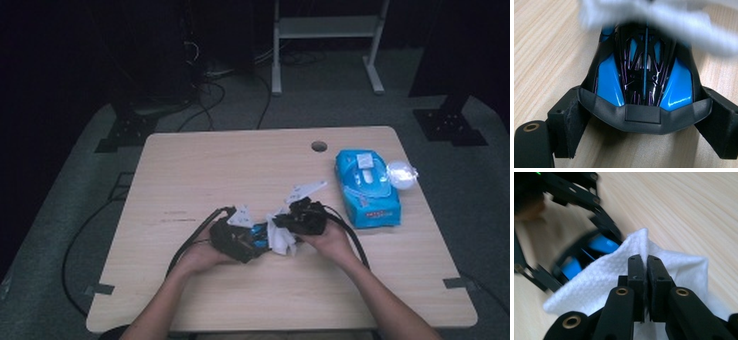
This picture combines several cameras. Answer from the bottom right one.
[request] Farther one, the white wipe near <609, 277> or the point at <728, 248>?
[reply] The point at <728, 248>
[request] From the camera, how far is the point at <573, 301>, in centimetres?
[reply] 9.4 centimetres
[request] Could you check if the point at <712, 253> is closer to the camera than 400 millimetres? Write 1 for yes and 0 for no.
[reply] 1
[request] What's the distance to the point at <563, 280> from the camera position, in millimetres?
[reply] 129 millimetres
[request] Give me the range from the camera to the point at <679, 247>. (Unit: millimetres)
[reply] 167 millimetres
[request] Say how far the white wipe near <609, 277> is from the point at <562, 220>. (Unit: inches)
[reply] 5.7 inches
